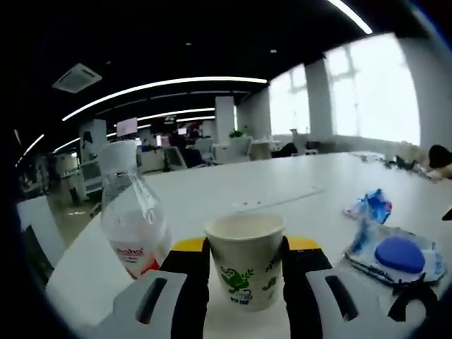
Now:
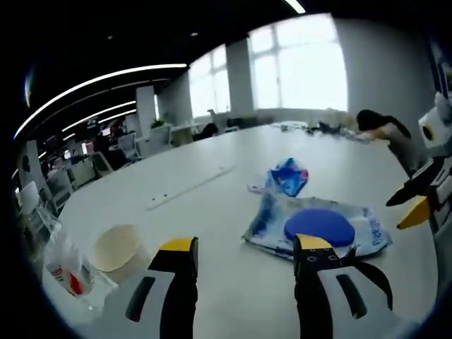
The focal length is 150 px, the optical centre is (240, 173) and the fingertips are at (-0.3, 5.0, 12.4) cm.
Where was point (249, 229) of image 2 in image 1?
[350, 247]
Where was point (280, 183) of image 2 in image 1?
[371, 210]
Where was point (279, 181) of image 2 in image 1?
[370, 209]
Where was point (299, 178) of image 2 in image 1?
[385, 209]
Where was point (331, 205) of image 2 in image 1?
[410, 237]
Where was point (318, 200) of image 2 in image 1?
[402, 231]
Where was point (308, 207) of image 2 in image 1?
[394, 236]
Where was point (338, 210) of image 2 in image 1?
[415, 241]
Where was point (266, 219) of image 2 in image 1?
[362, 241]
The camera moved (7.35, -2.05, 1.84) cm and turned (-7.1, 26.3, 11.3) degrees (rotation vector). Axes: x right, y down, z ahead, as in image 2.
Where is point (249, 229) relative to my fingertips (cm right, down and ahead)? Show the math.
Match in image 1: (350, 247)
Lens distortion: too large to triangulate
Estimated depth ~ 19.6 cm
Right of the camera ~ 1.2 cm
Down from the camera ~ 7.6 cm
Offset = (right, down, depth) - fingertips = (1.2, 7.6, 19.6) - (-0.3, 5.0, 12.4) = (1.5, 2.6, 7.2) cm
If I closed now, would that point be between the fingertips? no
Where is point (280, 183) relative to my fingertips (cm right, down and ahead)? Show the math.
Match in image 1: (371, 210)
Lens distortion: too large to triangulate
Estimated depth ~ 31.6 cm
Right of the camera = (x - centre x) * depth / focal length = (280 - 240) * 31.6 / 150 = 8.4 cm
Down from the camera = (y - centre y) * depth / focal length = (183 - 173) * 31.6 / 150 = 2.1 cm
Offset = (right, down, depth) - fingertips = (8.4, 2.1, 31.6) - (-0.3, 5.0, 12.4) = (8.7, -2.9, 19.2) cm
If I closed now, would that point be between the fingertips? no
